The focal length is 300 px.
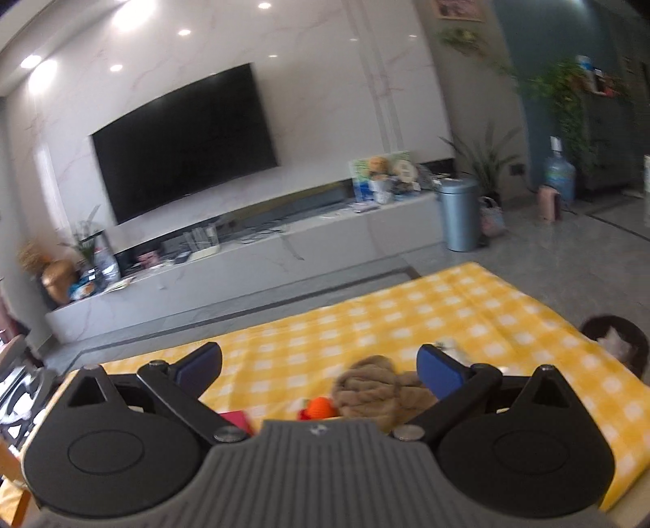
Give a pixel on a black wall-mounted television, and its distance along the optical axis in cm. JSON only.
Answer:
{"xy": [183, 142], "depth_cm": 149.1}

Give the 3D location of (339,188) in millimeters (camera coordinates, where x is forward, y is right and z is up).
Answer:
(1776, 118, 511)

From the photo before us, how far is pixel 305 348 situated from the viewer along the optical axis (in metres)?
0.50

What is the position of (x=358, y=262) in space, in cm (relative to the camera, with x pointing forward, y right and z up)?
(169.9, 21.9, 6.4)

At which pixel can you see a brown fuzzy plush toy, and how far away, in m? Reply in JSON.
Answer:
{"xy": [374, 385], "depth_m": 0.325}

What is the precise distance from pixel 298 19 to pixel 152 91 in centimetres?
98.7

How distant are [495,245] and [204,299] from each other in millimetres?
1692

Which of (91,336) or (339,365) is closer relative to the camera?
(339,365)

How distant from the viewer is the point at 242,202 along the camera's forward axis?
68.85 inches

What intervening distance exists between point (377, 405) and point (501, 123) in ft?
7.17

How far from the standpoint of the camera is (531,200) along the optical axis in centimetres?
186.3

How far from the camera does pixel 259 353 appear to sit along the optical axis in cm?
51.6

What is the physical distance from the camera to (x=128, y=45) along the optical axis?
1.25 m

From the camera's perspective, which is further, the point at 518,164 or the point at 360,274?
the point at 518,164

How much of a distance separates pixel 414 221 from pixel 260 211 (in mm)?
900

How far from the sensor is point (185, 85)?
4.470 feet

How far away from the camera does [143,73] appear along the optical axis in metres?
1.36

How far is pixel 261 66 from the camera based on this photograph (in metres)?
1.45

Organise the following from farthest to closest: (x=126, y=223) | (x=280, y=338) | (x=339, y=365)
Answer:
(x=126, y=223), (x=280, y=338), (x=339, y=365)

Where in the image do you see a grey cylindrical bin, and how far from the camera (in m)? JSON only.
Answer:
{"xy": [459, 215], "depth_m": 1.457}
